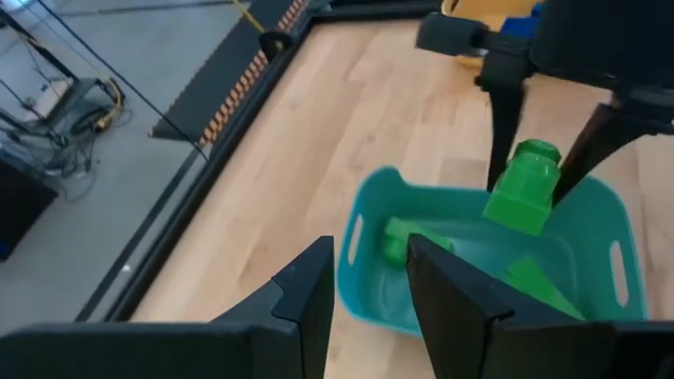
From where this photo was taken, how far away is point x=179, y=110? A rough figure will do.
About 214 cm
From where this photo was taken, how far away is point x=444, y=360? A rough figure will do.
About 8 cm
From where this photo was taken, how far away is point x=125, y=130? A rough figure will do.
About 217 cm
